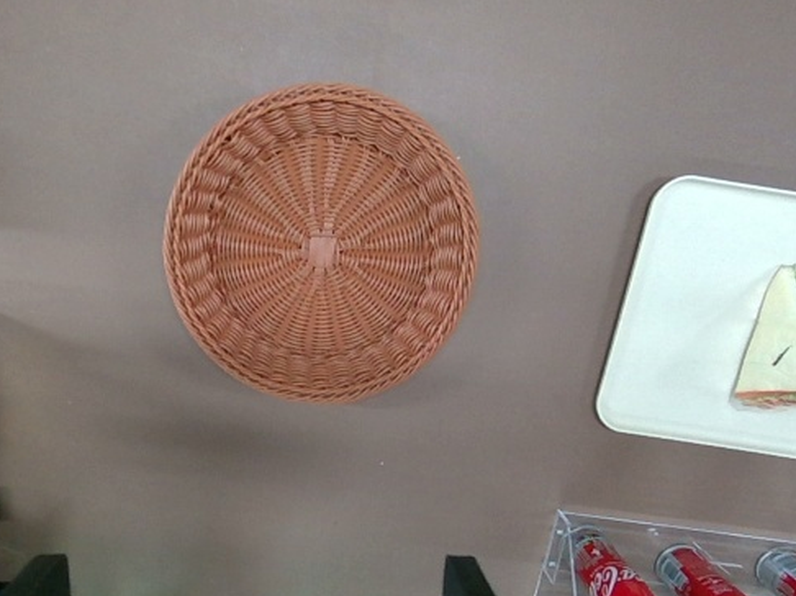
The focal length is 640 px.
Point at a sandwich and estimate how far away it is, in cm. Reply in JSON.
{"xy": [782, 339], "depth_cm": 64.9}
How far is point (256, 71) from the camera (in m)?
0.606
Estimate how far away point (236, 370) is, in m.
0.619
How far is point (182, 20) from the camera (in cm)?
59.8
